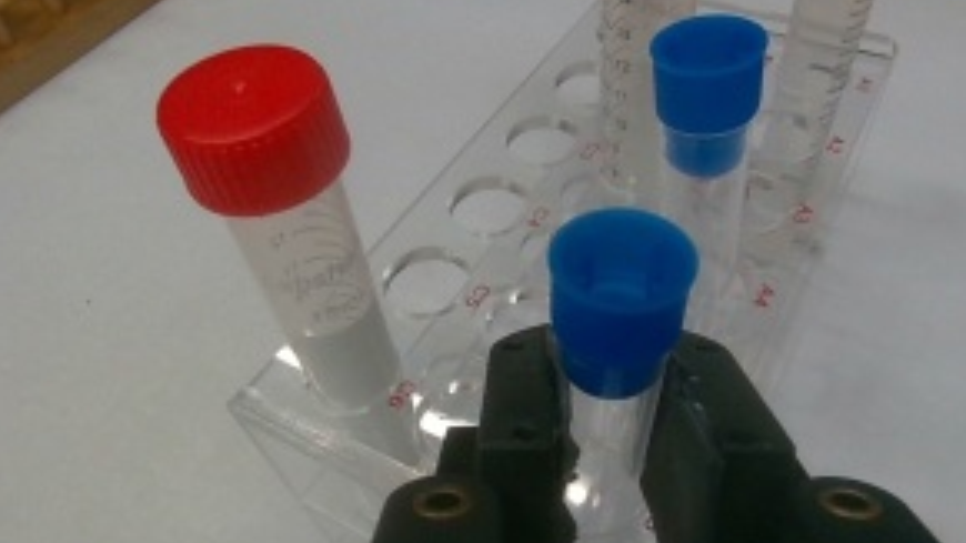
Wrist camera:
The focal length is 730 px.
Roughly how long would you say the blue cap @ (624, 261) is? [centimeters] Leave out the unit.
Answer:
1.9
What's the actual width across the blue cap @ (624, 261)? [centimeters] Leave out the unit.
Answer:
1.2
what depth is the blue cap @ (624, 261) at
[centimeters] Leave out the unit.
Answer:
7.1
